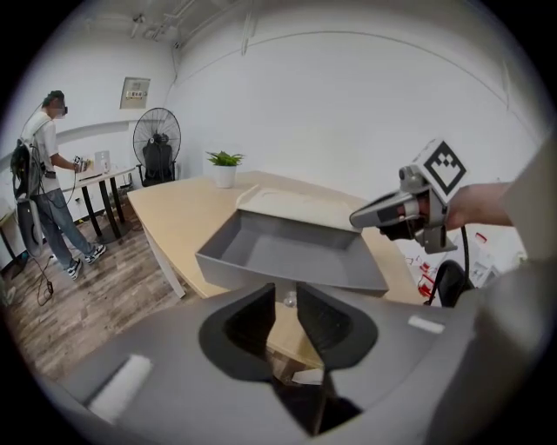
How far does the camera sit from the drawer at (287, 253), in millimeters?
237mm.

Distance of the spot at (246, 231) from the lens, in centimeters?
26.8cm.

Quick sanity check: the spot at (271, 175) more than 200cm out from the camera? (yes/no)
No.

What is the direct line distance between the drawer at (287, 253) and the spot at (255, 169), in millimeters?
1148mm.

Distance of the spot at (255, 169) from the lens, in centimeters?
120.4cm.

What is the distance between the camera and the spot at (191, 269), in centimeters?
17.4cm.

